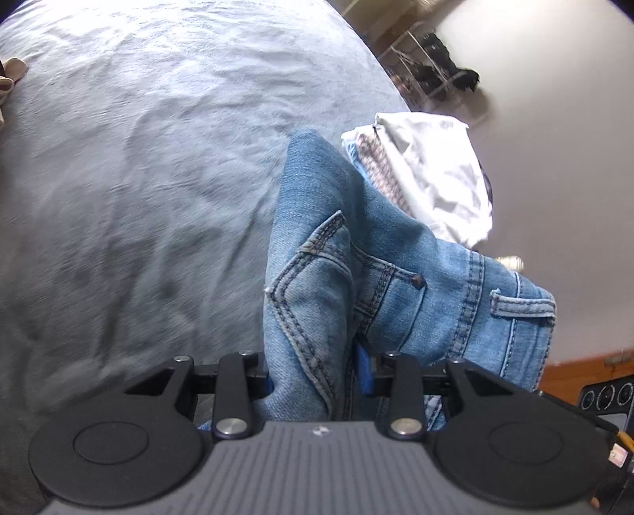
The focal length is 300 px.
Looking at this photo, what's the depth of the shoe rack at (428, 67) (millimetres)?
approximately 1329 millimetres

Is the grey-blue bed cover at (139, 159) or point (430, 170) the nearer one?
the grey-blue bed cover at (139, 159)

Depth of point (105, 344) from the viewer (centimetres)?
approximately 29.7 centimetres

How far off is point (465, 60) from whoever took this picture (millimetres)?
approximately 1303 millimetres

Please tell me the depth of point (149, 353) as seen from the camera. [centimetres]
approximately 32.5 centimetres

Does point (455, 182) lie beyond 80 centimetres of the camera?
no

